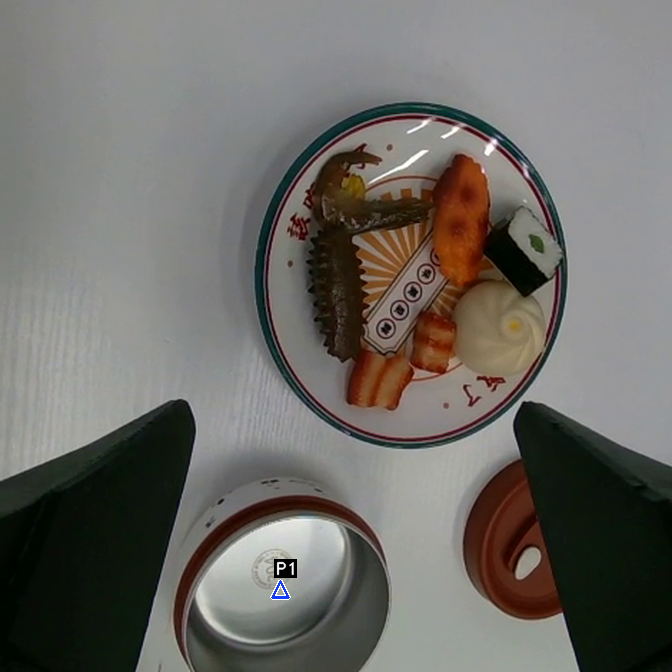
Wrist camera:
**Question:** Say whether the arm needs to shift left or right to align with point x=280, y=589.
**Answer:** left

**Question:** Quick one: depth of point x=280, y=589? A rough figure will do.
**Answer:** 13 inches

